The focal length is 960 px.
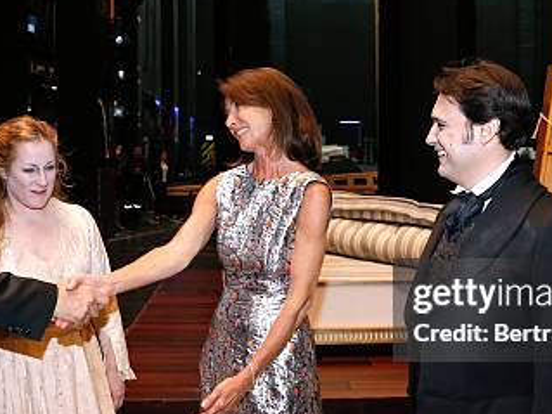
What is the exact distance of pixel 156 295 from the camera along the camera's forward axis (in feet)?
28.5

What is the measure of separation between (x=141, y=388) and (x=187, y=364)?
0.74 metres

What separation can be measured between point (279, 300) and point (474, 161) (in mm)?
904

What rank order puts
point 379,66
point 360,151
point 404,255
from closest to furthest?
1. point 404,255
2. point 379,66
3. point 360,151

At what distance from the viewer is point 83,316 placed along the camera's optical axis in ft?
8.62

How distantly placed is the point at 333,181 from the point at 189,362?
7769mm

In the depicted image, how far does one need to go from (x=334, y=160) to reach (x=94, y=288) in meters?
12.0

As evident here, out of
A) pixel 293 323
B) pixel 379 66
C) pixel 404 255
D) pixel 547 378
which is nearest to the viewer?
pixel 547 378

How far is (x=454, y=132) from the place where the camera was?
192cm

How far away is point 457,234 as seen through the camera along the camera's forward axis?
1960 millimetres

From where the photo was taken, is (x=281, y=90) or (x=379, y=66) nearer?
(x=281, y=90)

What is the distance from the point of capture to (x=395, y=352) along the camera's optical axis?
16.8ft

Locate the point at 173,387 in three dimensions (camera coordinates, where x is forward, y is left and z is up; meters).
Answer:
(5.23, 0.55, -0.97)

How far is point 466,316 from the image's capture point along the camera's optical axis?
1.87 m

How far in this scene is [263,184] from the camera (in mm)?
2688

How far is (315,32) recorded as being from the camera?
25897mm

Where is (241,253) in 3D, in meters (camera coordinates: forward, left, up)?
(2.68, 0.10, -0.13)

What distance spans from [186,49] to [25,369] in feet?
78.1

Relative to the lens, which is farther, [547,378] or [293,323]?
[293,323]

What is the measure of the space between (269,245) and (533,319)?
3.25 feet

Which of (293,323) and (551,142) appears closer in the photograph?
(293,323)

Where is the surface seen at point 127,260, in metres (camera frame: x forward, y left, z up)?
(10.61, 1.63, -0.59)

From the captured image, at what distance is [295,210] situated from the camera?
264cm
